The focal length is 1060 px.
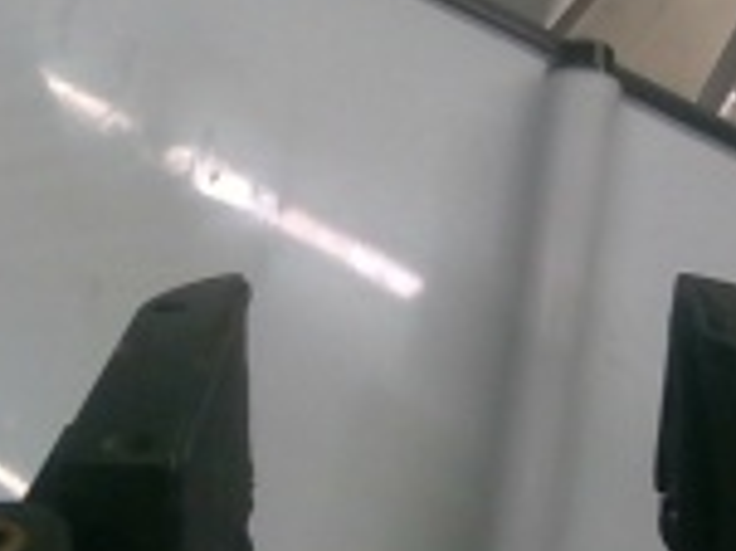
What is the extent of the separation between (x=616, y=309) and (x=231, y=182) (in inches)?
2.30

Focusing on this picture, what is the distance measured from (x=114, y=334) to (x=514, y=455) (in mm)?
60

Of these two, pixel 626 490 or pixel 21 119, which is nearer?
pixel 626 490

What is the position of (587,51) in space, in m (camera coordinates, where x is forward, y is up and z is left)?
(0.152, 0.032, -0.031)

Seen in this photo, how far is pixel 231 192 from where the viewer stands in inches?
6.18

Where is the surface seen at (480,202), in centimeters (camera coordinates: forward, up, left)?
(15.1, 1.0, -1.6)

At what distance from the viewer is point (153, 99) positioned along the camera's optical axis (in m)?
0.161

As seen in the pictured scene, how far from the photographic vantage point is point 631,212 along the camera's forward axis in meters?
0.148

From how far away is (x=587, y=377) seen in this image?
145 millimetres

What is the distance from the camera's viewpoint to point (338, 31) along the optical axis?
0.158m

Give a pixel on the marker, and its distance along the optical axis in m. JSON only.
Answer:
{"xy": [543, 377], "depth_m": 0.145}

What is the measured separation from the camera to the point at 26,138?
6.43 inches

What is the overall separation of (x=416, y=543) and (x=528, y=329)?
33mm

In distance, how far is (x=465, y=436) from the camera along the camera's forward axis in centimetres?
14.6

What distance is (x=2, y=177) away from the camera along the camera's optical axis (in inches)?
6.41

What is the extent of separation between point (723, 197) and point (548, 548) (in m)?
0.054
